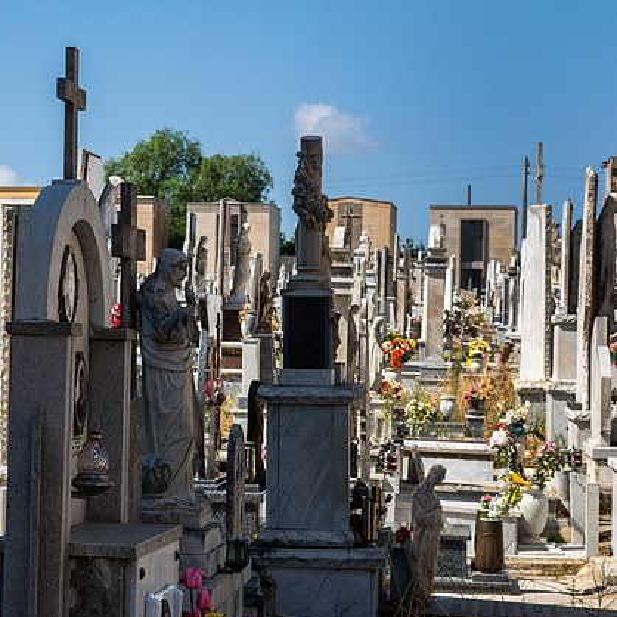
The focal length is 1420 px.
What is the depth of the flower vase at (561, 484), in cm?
1556.2
